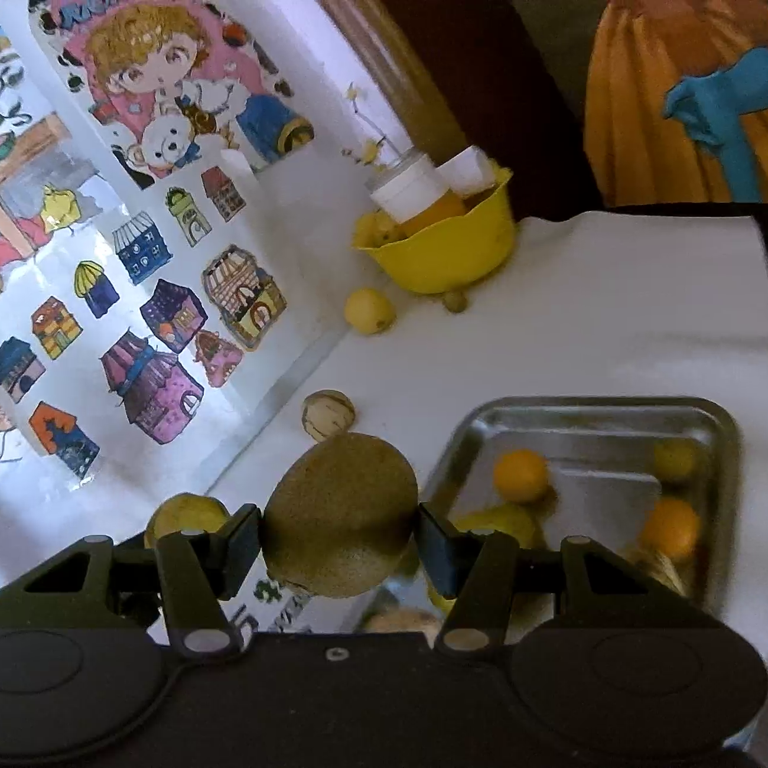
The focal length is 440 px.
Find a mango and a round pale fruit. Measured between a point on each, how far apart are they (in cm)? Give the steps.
Mango: at (185, 517), depth ≈ 22.2 cm
Round pale fruit: at (328, 414), depth ≈ 39.9 cm
Difference in the image plane ≈ 9.0 cm
Depth difference = 39.9 - 22.2 = 17.7 cm
Distance = √(difference in the image plane² + depth difference²) = √(9.0² + 17.7²) = 19.9 cm
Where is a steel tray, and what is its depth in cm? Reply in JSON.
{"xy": [711, 420], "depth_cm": 18.9}
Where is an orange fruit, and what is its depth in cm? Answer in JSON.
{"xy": [520, 476], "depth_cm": 24.3}
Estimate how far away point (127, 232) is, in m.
0.372
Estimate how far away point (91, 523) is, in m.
0.379
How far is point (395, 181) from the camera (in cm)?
43.1
